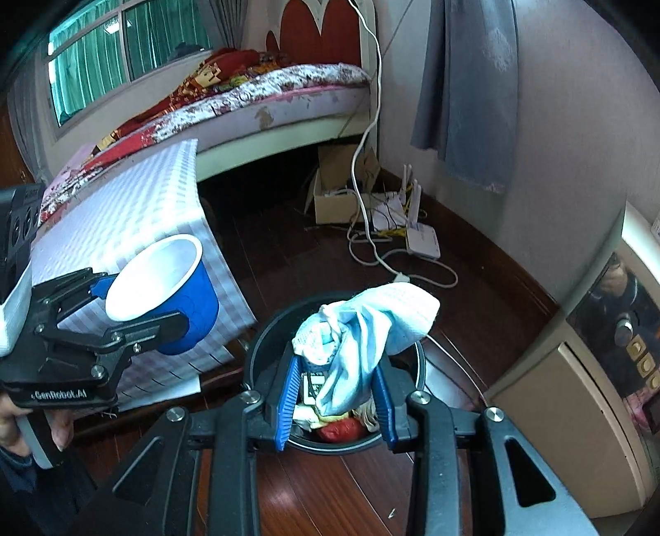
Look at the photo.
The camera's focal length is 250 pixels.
Does the point at [169, 382] fall at a range of less than 290 mm from the camera?
Answer:
no
For this image, determine the depth of the point at [447, 80]. Tell me briefly.
Answer:
Roughly 395 mm from the viewpoint.
Need the farther of the point at [210, 90] and the point at [515, 286] from the camera. Tell me briefly.
Answer:
I'd go with the point at [210, 90].
How much is the distance from the point at [512, 352] to the point at [447, 80]? Tell me briefly.
Answer:
~692 mm
camera to the point at [317, 490] distance pls
Tell me briefly.
Answer:
Estimated at 375 mm.
How far is the point at [520, 334] from where the picture was taken? Tell me briefly.
Answer:
The camera is 550 mm from the point at [520, 334].
